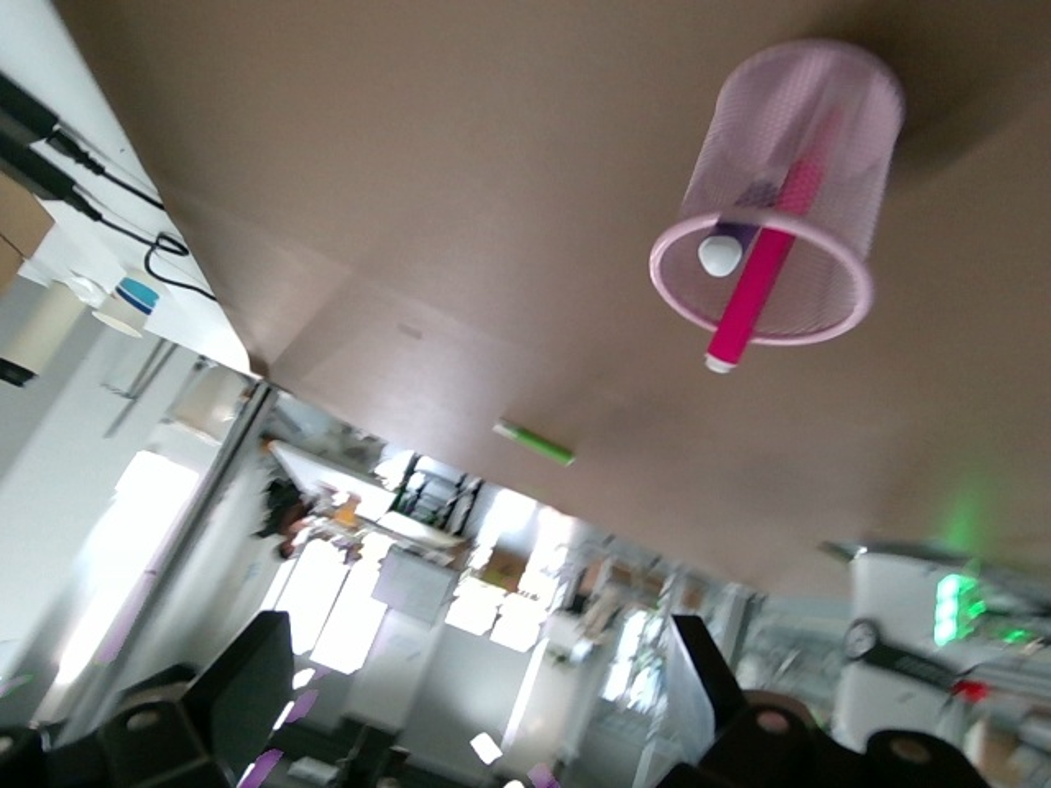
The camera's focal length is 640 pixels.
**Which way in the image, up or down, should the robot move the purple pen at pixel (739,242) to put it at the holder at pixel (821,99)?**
Up.

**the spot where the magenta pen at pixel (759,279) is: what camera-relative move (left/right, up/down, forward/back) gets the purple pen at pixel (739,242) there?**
2 cm right; 1 cm down; 3 cm forward.

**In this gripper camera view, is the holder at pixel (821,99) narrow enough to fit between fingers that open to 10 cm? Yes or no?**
Yes.

